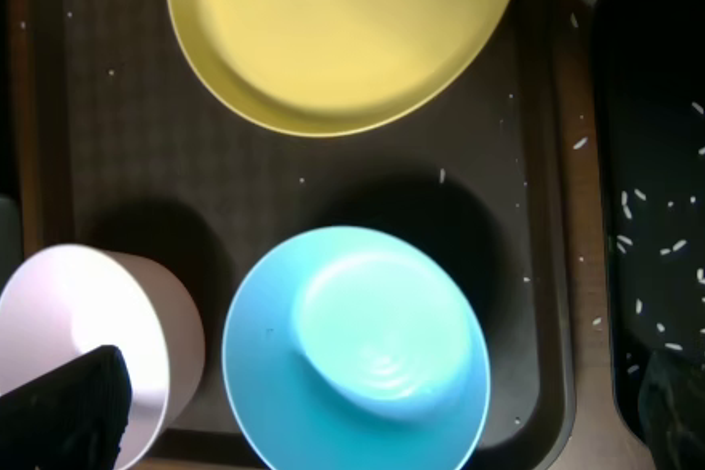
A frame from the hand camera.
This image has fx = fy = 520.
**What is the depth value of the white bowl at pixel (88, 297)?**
Depth: 30.3 cm.

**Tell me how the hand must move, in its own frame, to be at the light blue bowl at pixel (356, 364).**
The hand-frame displacement from the fingertips to the light blue bowl at pixel (356, 364) is 1.2 cm to the left, 11.3 cm down and 13.5 cm forward.

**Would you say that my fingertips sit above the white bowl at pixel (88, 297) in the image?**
No.

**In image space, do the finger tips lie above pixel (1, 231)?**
No.

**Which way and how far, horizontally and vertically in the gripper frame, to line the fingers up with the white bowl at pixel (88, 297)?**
To line the gripper up with the white bowl at pixel (88, 297) in its own frame, it should move 17.1 cm to the left and 10.4 cm down.

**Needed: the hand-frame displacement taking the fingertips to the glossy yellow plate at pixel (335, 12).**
2.3 cm to the left, 5.0 cm up and 21.2 cm forward to reach the glossy yellow plate at pixel (335, 12).

